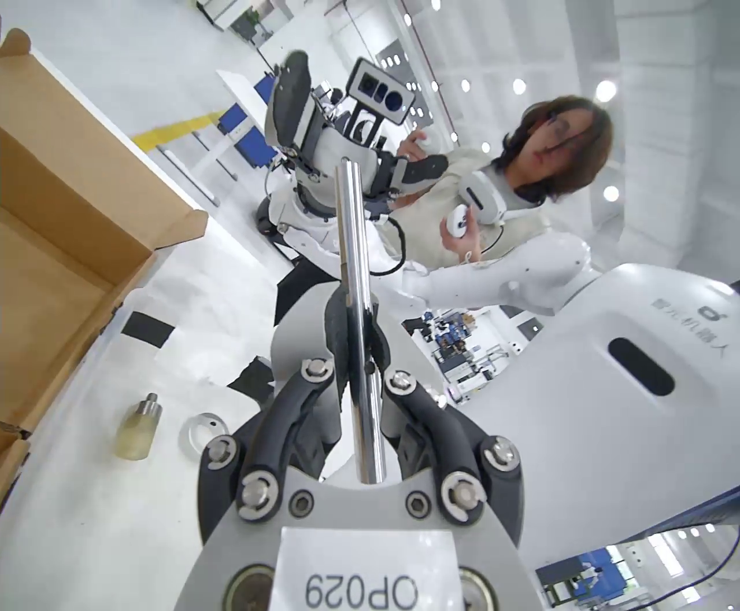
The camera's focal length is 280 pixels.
[INFO] the cylinder width across (centimetres): 2.9
[INFO] the rod depth from viewpoint (centimetres): 12.5
[INFO] direct distance the rod seen at (354, 249)–the cylinder seen at (139, 429) (centimetres): 25.2
[INFO] real length of the cylinder (centimetres): 5.6
